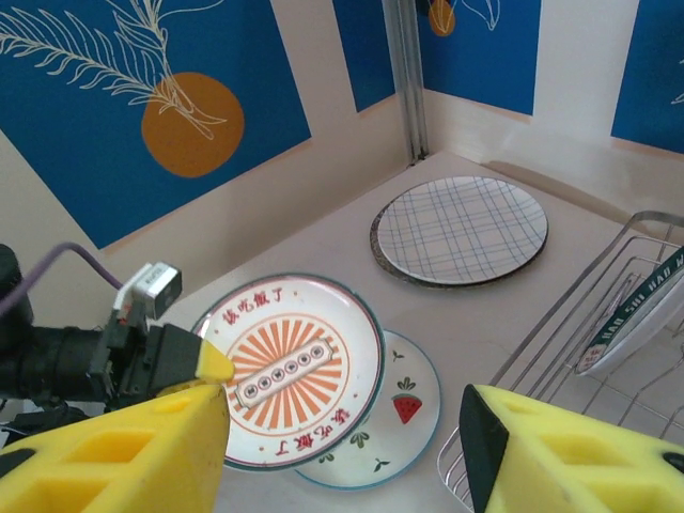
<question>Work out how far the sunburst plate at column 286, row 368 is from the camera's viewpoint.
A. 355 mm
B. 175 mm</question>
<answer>A</answer>
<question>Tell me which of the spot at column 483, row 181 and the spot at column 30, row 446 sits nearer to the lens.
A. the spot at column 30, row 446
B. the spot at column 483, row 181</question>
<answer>A</answer>
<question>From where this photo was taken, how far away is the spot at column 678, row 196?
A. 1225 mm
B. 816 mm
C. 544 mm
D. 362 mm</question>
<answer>C</answer>
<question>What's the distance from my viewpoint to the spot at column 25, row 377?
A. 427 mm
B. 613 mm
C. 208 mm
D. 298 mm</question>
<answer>D</answer>
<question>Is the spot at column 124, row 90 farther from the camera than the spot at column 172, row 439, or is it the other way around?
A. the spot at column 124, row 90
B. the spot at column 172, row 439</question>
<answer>A</answer>
